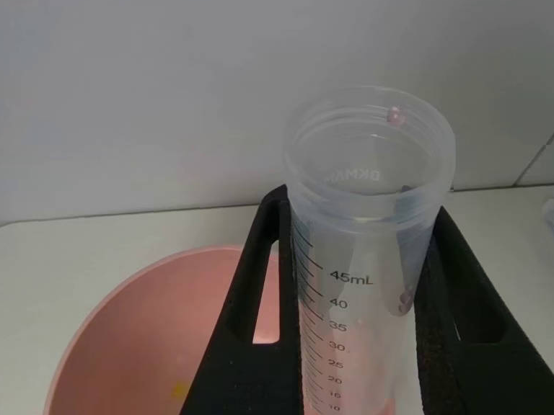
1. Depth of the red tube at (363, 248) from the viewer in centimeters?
That's 9.6 cm.
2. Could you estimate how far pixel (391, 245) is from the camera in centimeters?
Close to 9.5 cm.
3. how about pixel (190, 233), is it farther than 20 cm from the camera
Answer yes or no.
Yes
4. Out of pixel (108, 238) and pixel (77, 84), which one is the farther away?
Probably pixel (108, 238).
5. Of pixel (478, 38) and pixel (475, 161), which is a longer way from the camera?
Pixel (475, 161) is farther.
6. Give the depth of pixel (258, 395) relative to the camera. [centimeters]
It's about 6.9 cm away.
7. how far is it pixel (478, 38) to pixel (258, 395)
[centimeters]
About 20.5 cm, straight-line.
